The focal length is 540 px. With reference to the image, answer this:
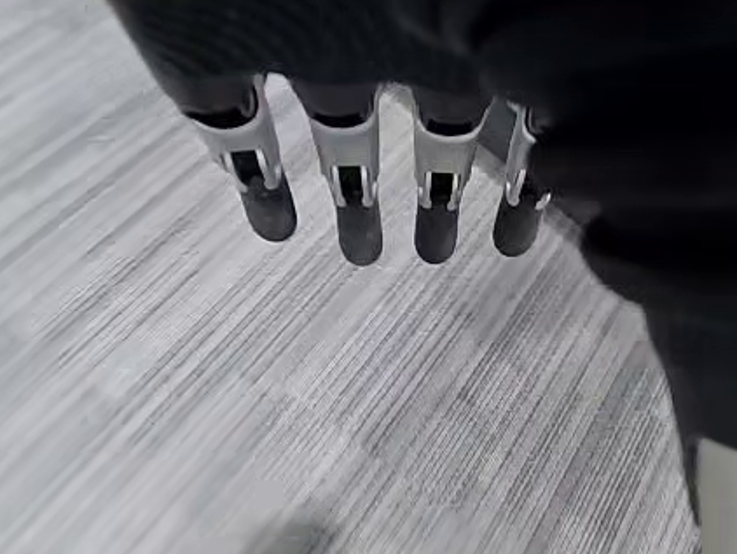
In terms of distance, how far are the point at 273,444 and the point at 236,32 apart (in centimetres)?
52.6

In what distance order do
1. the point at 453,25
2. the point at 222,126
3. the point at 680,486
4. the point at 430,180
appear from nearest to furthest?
the point at 453,25
the point at 222,126
the point at 430,180
the point at 680,486

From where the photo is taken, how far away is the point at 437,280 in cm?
66.3

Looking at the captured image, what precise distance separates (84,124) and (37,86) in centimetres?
6.7

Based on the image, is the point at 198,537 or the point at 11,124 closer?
the point at 198,537

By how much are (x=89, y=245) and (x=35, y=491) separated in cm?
24.8

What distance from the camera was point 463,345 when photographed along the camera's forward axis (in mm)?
632

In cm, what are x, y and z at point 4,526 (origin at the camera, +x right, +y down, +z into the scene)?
(-31.9, 22.2, 50.3)

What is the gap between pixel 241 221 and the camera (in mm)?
658

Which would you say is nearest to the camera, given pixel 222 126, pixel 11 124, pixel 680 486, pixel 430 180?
pixel 222 126

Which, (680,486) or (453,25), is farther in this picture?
(680,486)

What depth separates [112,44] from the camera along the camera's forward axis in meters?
0.722

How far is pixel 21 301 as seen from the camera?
0.586m

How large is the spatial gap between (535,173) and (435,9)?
23mm

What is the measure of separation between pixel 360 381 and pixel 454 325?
0.436 feet

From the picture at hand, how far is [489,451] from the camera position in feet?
1.907

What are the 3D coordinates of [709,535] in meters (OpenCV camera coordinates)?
(0.050, 0.037, 0.071)

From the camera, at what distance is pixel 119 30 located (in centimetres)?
73.1

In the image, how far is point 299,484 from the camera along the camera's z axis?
0.546m

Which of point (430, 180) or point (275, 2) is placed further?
point (430, 180)

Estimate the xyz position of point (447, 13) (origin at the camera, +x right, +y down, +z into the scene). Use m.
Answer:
(0.009, -0.028, 0.063)

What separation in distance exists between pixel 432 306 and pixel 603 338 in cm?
22.7

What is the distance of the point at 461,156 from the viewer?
0.151 m
